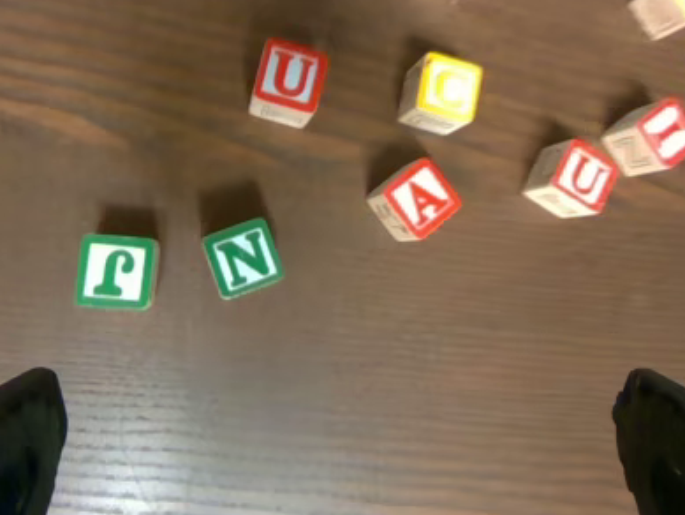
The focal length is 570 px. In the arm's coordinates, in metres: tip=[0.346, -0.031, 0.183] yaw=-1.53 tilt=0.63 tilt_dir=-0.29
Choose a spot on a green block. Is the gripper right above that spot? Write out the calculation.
Green block: at (247, 268)
Going straight down, the gripper lands at: (240, 319)
Offset right in the image ~ 0.000 m
Offset up in the image ~ 0.024 m
Image right, in the arm's axes = (cos(yaw), sin(yaw)) = (cos(-1.53), sin(-1.53)) = (0.041, -0.999)
Image up, in the arm's axes = (-sin(yaw), cos(yaw)) = (0.999, 0.041)
Move = offset right * image right + offset up * image up = 0.000 * (0.041, -0.999) + 0.024 * (0.999, 0.041) = (0.024, 0.001) m
Target = tip + move = (0.346, -0.031) + (0.024, 0.001) = (0.370, -0.030) m
Distance to move = sqrt(0.024**2 + 0.001**2) = 0.024 m
Lined up (within 0.02 m)? 0.024 >= 0.02, so no
